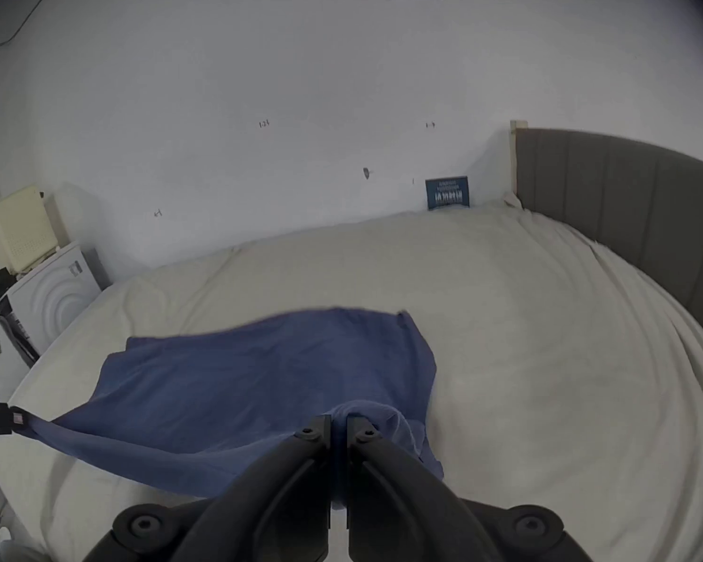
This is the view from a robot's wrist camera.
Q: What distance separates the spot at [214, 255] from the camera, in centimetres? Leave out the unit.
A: 99.2
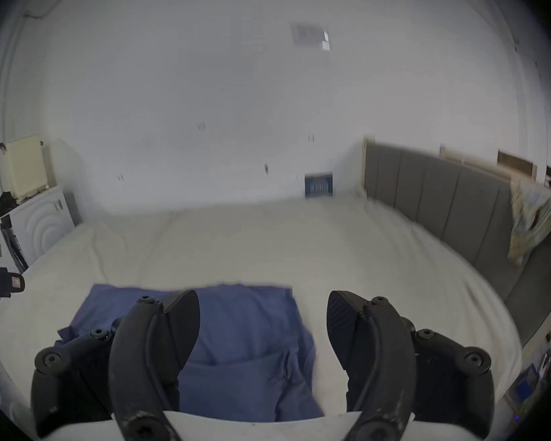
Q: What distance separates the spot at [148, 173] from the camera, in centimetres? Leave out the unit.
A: 97.1
